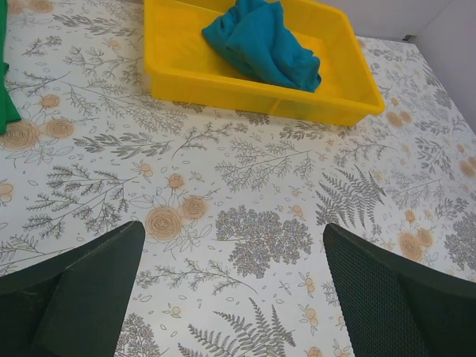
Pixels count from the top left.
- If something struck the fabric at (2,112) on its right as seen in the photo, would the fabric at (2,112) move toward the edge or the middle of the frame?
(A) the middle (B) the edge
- (B) the edge
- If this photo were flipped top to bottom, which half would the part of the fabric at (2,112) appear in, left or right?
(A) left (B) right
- (A) left
